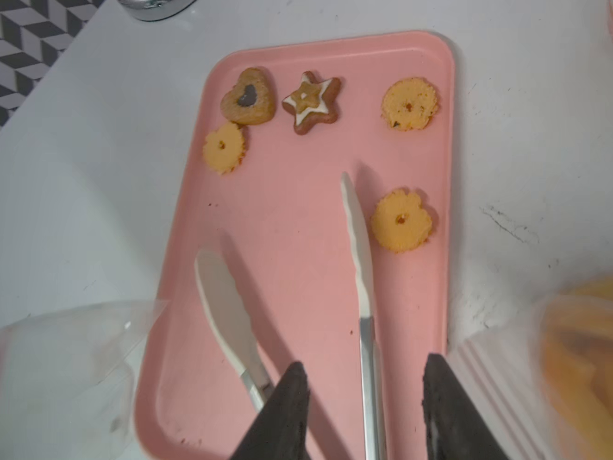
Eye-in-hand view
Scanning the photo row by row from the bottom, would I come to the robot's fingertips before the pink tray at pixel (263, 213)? Yes.
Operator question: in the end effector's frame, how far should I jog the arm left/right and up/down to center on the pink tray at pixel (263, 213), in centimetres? Left 6.8 cm, down 3.4 cm.
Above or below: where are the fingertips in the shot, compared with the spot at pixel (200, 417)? Above.
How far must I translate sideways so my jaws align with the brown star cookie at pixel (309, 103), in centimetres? Left 3.2 cm.
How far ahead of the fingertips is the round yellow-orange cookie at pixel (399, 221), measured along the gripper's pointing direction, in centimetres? 12.3 cm.
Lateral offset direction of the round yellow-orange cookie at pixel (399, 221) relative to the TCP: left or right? Right.
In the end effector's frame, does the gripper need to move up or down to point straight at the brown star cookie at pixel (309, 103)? Up.
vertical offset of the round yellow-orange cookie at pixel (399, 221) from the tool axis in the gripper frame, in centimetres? Down 2.1 cm.
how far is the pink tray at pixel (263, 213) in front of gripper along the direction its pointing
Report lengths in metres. 0.155 m.
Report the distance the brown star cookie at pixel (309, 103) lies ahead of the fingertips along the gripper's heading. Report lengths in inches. 7.6 in.
